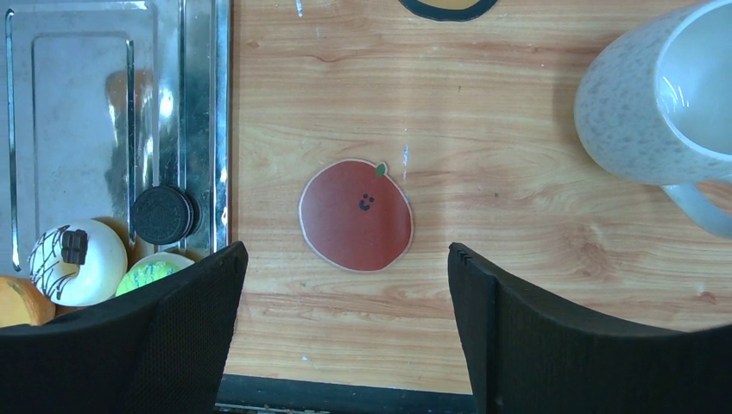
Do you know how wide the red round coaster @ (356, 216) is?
about 8.1 cm
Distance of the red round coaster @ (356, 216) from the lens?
about 28.0 cm
